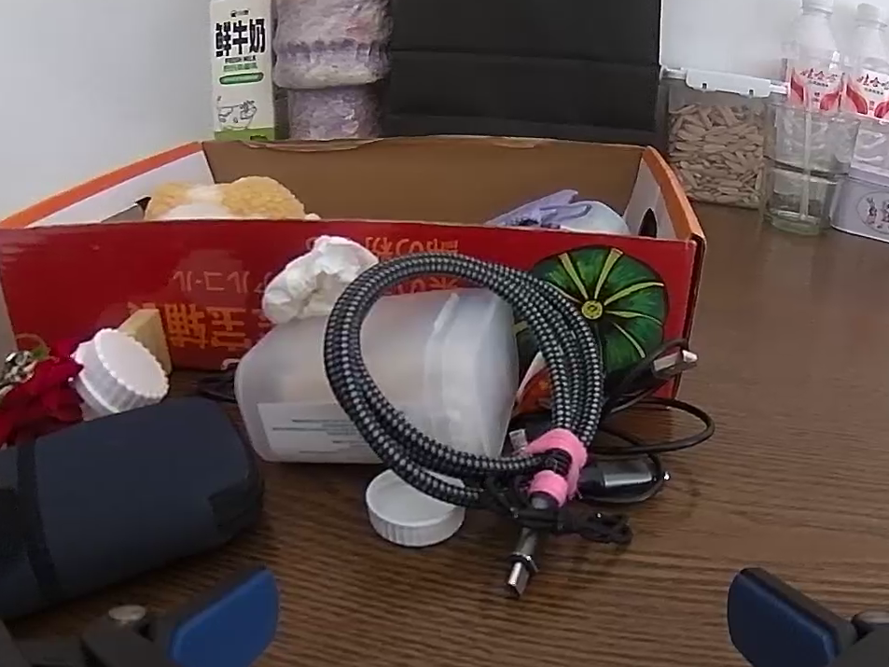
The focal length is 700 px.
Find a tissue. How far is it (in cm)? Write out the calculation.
Pixel: (304, 292)
Edges: (274, 323), (355, 242)
Size in the image = √((355 − 274)² + (323 − 242)²) = 115 px
Real size ≈ 4.0 cm
Depth = focal length × real size / size in the image = 700 × 4.0 / 115 = 24.3 cm
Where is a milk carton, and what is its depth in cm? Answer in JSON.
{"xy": [242, 6], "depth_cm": 61.9}
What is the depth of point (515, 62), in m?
0.588
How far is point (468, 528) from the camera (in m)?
0.211
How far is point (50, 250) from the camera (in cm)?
26.4
